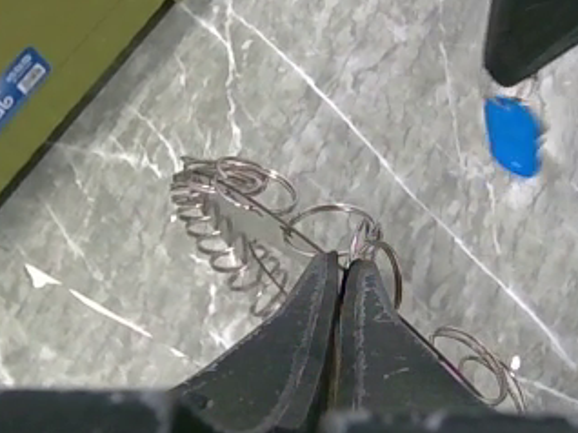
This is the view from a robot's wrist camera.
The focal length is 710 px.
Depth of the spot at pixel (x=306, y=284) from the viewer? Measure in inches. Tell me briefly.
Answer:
Seen from the camera, the spot at pixel (x=306, y=284) lies at a depth of 5.0 inches.
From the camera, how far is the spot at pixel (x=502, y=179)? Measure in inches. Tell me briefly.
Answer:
From where the picture was taken, the spot at pixel (x=502, y=179) is about 16.7 inches away.
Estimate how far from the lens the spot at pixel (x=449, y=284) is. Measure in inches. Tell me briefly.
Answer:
From the viewpoint of this photo, the spot at pixel (x=449, y=284) is 16.2 inches away.
